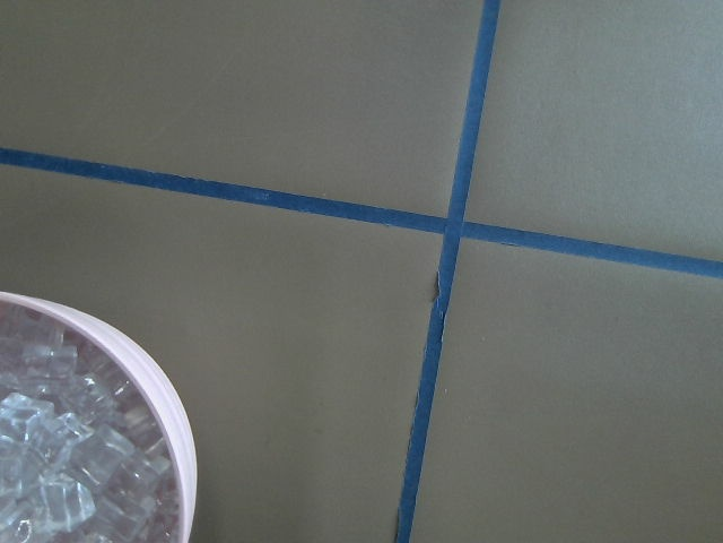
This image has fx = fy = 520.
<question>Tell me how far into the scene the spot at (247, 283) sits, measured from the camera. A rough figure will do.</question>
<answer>33 centimeters</answer>
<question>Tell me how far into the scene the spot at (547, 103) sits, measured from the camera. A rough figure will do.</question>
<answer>32 centimeters</answer>
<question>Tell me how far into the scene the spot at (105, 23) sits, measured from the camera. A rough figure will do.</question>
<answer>33 centimeters</answer>
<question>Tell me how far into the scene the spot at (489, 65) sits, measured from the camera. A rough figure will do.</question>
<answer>32 centimeters</answer>
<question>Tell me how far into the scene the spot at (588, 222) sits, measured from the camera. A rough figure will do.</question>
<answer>32 centimeters</answer>
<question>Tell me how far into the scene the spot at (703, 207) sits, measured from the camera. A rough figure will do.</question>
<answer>32 centimeters</answer>
